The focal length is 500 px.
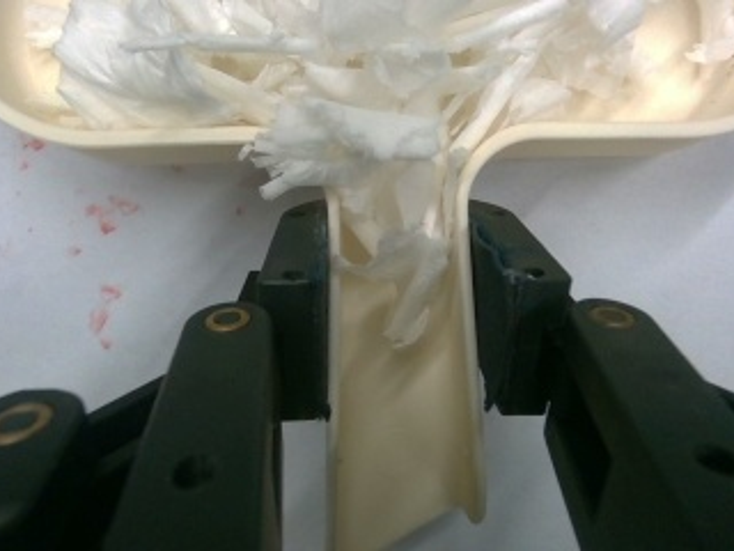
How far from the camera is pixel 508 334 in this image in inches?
2.69

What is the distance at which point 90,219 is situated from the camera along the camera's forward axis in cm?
11.9

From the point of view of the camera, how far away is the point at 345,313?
9.0 centimetres

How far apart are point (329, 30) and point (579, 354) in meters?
0.062

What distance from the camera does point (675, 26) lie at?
10.1 cm

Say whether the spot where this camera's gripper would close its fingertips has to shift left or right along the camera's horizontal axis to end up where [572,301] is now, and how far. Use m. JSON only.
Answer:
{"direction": "right", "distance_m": 0.023}

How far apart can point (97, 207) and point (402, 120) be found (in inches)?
3.20

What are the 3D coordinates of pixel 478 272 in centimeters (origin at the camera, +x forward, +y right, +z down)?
(7.8, 1.7, -0.1)

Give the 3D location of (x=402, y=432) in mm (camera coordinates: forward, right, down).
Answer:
(91, 6, 29)

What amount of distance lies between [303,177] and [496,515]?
0.291 ft

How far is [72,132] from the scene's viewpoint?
84 millimetres

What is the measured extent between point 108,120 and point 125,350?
0.183ft

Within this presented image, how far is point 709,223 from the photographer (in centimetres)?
11.5

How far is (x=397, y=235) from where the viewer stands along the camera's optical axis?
0.085 m

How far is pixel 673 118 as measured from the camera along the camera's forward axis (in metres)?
0.101

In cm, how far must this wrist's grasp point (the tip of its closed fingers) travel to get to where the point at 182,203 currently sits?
5.1

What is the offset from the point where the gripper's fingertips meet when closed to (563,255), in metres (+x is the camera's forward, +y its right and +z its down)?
(0.008, 0.041, 0.000)

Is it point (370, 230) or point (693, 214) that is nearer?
point (370, 230)

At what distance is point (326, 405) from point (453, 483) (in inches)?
1.35

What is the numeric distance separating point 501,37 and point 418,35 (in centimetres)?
1.5

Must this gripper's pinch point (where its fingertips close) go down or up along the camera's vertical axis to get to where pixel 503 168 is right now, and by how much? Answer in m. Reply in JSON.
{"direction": "up", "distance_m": 0.021}

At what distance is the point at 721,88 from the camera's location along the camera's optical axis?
99mm

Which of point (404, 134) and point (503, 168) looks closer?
point (404, 134)

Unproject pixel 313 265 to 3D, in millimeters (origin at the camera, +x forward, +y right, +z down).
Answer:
(68, -7, -1)
